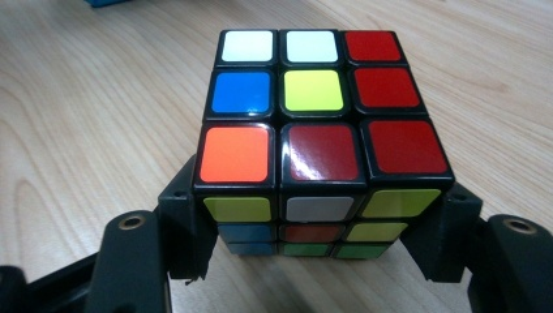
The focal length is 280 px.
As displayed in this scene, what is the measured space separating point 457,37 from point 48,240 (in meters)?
0.248

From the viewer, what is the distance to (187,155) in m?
0.136

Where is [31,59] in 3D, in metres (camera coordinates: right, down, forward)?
(-0.159, -0.064, 0.184)

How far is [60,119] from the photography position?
6.00 inches

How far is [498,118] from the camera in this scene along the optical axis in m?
0.143

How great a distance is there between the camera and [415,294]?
0.325ft

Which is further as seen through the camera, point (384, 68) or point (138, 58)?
point (138, 58)

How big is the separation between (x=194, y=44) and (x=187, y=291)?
0.151 m

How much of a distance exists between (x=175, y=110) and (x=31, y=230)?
0.268 ft

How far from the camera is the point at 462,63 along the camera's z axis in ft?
0.550

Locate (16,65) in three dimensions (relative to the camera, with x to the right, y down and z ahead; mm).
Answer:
(-166, -59, 180)

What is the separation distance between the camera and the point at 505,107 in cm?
14.7

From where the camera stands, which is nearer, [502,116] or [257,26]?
[502,116]

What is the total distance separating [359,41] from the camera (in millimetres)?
77

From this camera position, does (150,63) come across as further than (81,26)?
No

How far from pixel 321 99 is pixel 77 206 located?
0.386 feet

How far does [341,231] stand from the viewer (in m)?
0.073
